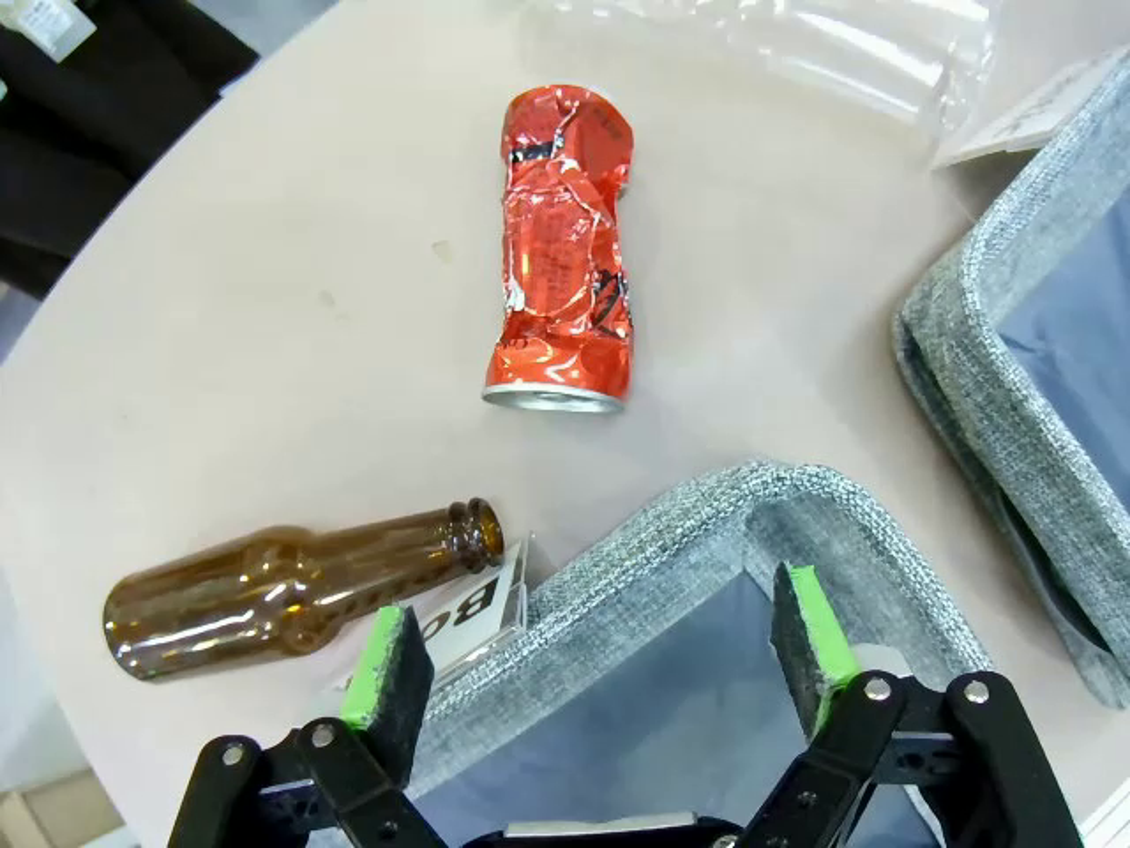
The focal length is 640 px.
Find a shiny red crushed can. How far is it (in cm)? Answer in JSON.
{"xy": [562, 251], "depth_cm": 21.8}
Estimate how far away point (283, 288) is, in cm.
28.2
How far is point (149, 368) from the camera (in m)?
0.293
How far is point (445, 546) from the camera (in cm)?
22.1
